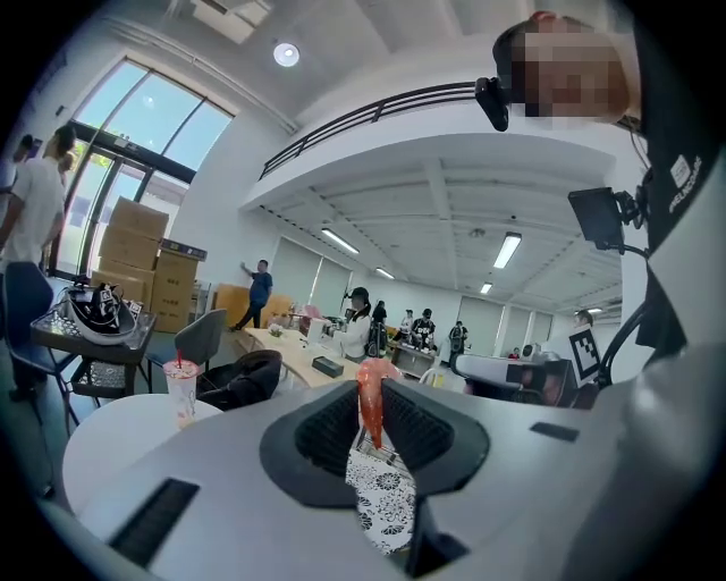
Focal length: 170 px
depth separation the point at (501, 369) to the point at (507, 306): 12.4 feet
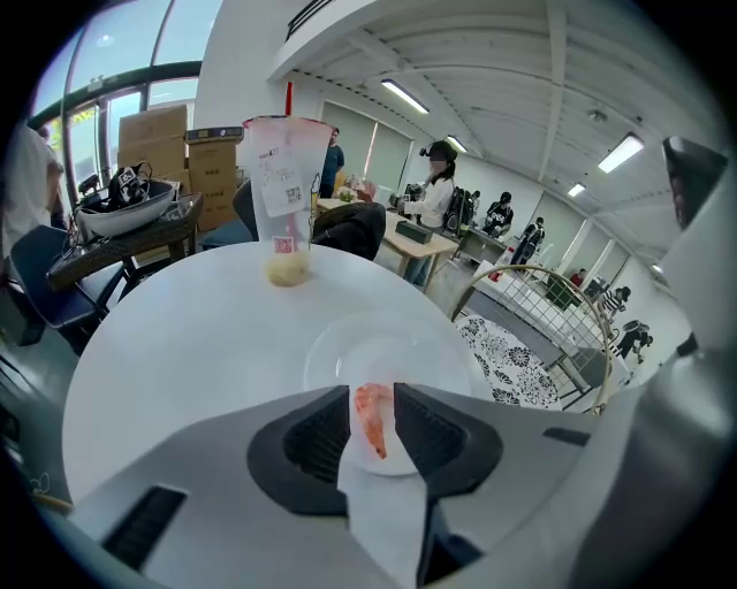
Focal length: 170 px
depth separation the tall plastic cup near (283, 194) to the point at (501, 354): 1.1 feet
